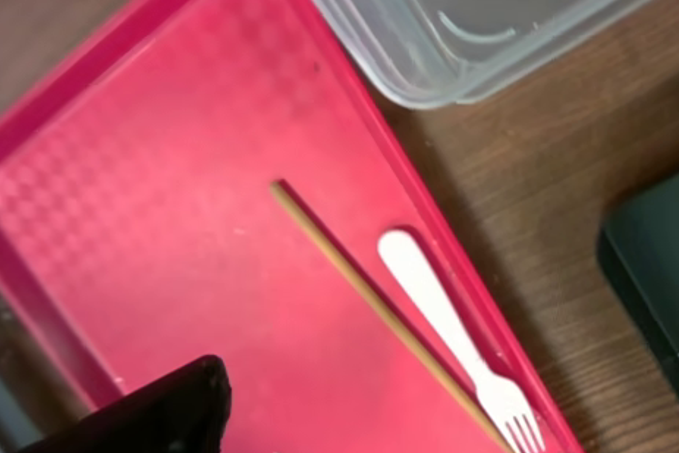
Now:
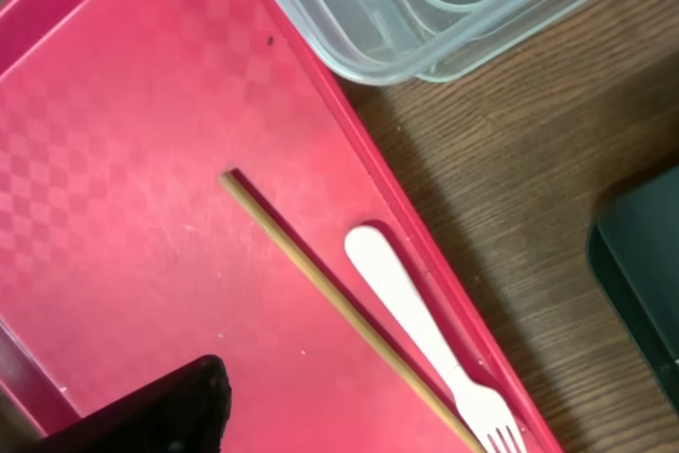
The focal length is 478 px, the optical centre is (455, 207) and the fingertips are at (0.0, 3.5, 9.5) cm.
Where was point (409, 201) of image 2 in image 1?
[438, 208]
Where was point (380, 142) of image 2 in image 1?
[412, 156]
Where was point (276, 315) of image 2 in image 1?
[314, 310]
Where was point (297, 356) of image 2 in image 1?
[332, 350]
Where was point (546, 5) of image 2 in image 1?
[561, 41]
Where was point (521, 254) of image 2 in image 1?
[536, 256]
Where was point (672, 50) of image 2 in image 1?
[669, 76]
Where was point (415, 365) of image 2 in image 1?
[440, 358]
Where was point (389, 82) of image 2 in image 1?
[432, 107]
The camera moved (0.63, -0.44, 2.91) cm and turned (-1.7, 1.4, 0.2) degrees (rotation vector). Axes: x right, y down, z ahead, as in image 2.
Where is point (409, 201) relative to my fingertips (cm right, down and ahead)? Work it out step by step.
In image 1: (438, 208)
Lens distortion: small
With the camera's turn undone = (438, 208) rotated by (1.7, -1.4, -0.2) degrees = (426, 194)
Parallax in x = 426 - 409 = 17 px
Pixels from centre = 426 - 455 = -29 px
Depth = (focal length * move right - pixels from centre * move ahead) / parallax = (478 * 0.63 - (-29) * 2.91) / 17 = (301.14 - (-84.39)) / 17 = 385.53 / 17 = 22.7 cm
Right of the camera = (x - centre x) * depth / focal length = (409 - 455) * 22.7 / 478 = -2.2 cm
Down from the camera = (y - centre y) * depth / focal length = (201 - 207) * 22.7 / 478 = -0.3 cm
Offset = (right, down, depth) - fingertips = (-2.2, -0.3, 22.7) - (0.0, 3.5, 9.5) = (-2.2, -3.8, 13.2) cm
Between the fingers? no
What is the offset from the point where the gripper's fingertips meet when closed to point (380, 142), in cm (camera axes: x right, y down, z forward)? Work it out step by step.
In image 1: (412, 156)
Lens distortion: small
With the camera's turn undone = (412, 156) rotated by (1.7, -1.4, -0.2) degrees = (400, 142)
Parallax in x = 400 - 380 = 20 px
Pixels from centre = 400 - 455 = -55 px
Depth = (focal length * move right - pixels from centre * move ahead) / parallax = (478 * 0.63 - (-55) * 2.91) / 20 = (301.14 - (-160.05)) / 20 = 461.19 / 20 = 23.1 cm
Right of the camera = (x - centre x) * depth / focal length = (380 - 455) * 23.1 / 478 = -3.6 cm
Down from the camera = (y - centre y) * depth / focal length = (142 - 207) * 23.1 / 478 = -3.1 cm
Offset = (right, down, depth) - fingertips = (-3.6, -3.1, 23.1) - (0.0, 3.5, 9.5) = (-3.6, -6.6, 13.6) cm
Between the fingers? no
